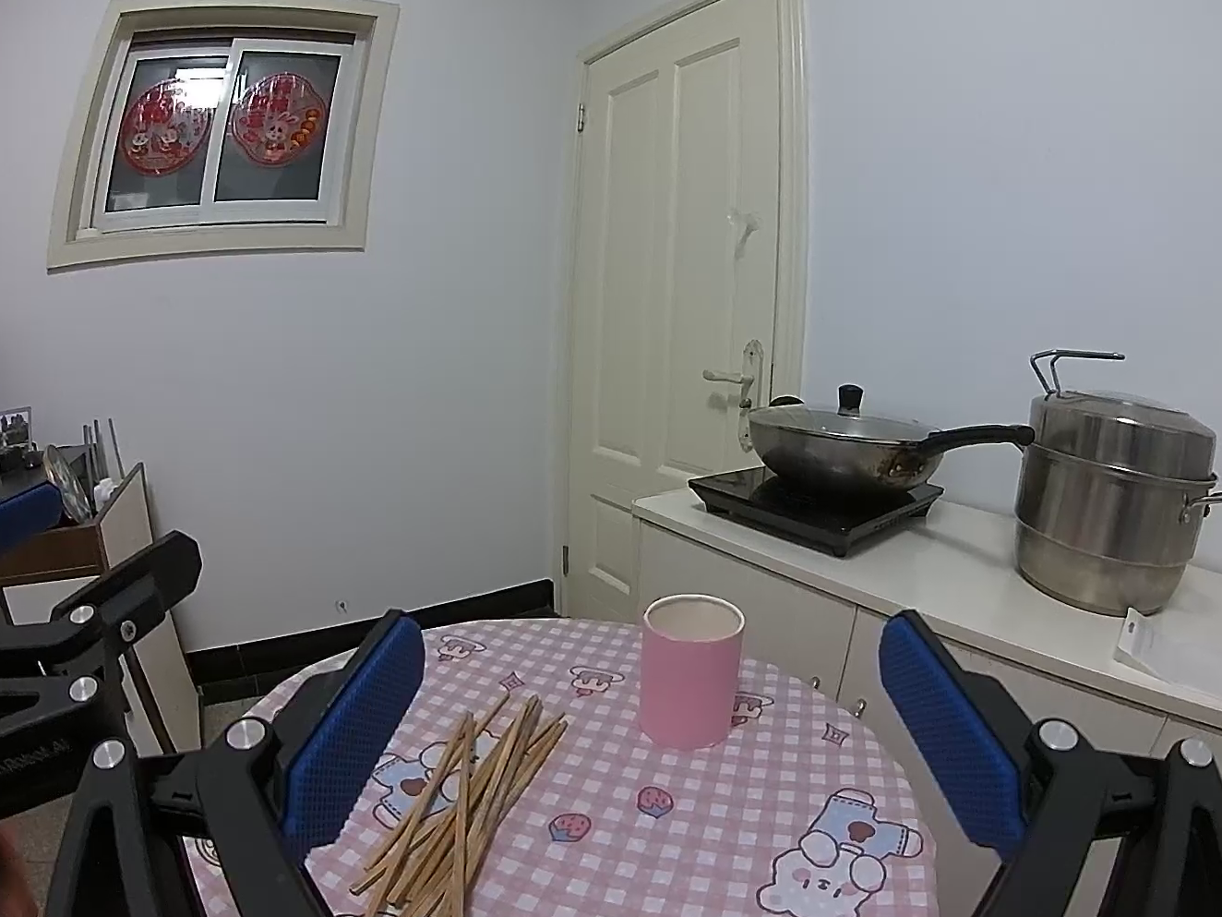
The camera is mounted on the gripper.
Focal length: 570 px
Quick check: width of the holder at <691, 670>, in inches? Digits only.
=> 3.1
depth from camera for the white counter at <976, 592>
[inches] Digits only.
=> 22.7
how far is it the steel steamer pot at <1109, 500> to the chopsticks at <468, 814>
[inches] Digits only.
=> 26.6
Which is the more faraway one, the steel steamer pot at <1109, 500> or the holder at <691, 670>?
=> steel steamer pot
